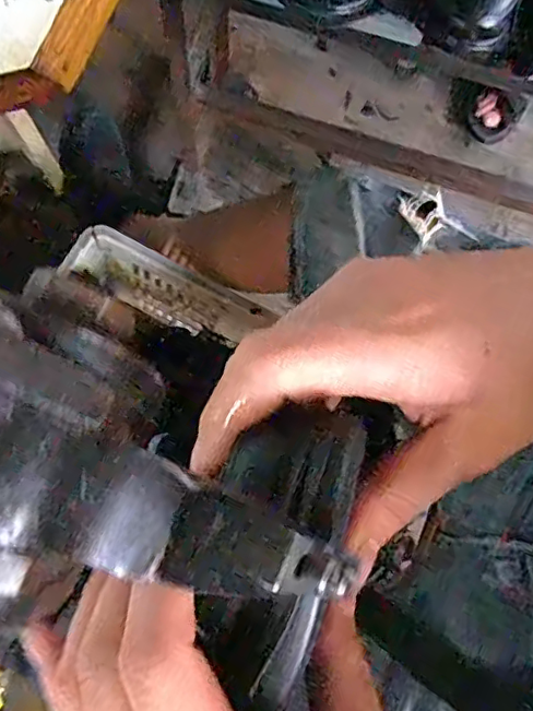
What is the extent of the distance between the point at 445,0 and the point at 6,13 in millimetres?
397

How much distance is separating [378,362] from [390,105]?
3.857 feet

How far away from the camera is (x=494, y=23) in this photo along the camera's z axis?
559 millimetres

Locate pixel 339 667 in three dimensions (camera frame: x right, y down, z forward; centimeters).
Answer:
(2.3, 10.0, 19.4)

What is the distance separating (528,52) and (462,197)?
0.33m

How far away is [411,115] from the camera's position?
1.24 metres

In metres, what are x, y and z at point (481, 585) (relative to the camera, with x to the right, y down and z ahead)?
(0.158, 0.172, 0.461)

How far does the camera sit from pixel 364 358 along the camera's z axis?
0.18m

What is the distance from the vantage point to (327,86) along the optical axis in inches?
48.19

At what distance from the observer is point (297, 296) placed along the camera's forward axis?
67.9 cm

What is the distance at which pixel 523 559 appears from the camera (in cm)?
45.1

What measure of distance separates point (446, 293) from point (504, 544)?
323mm

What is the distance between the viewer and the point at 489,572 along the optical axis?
0.46m

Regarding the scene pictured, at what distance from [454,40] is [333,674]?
576 mm

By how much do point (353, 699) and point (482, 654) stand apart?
0.973 ft

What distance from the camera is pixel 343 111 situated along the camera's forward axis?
1.25 metres

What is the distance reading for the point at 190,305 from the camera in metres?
0.88

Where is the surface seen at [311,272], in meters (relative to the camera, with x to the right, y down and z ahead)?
(0.045, -0.086, 0.644)
